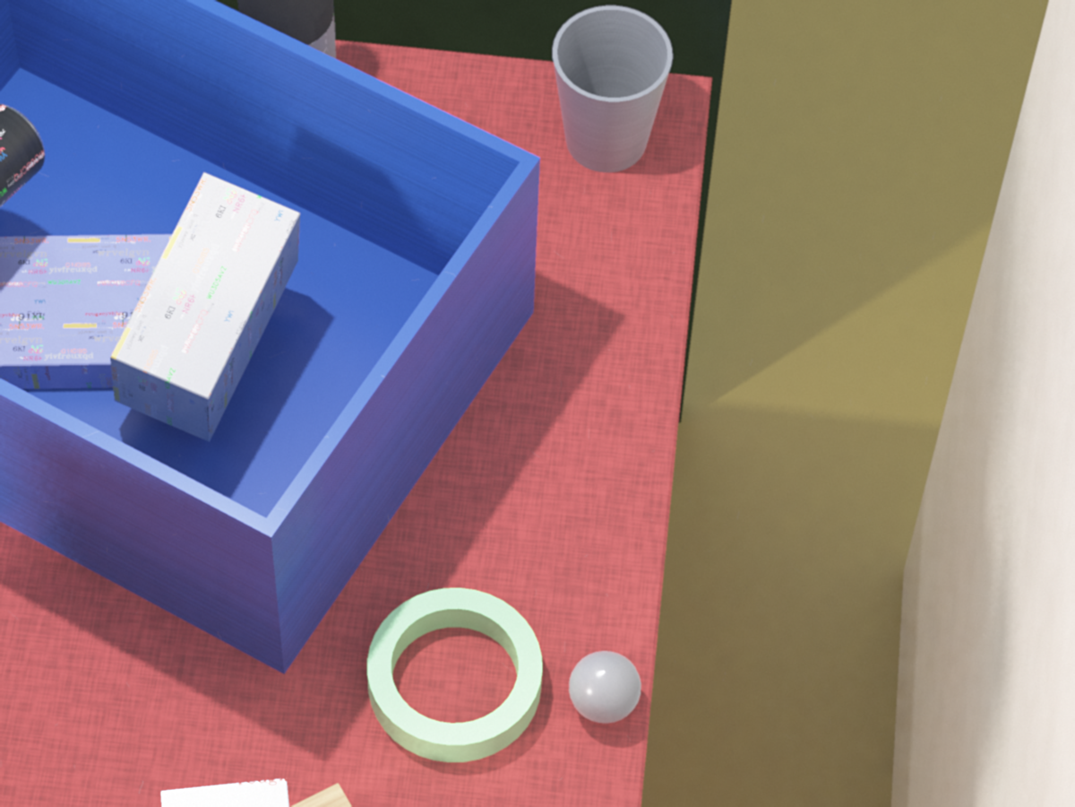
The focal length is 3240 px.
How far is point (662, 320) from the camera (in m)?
2.077
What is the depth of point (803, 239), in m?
2.927
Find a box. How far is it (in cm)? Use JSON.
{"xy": [205, 307], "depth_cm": 194.4}
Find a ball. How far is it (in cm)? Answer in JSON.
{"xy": [605, 687], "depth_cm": 189.6}
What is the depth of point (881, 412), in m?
2.834
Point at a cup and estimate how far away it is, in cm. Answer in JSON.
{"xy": [610, 84], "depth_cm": 214.2}
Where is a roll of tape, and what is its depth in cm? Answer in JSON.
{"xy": [449, 615], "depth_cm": 194.6}
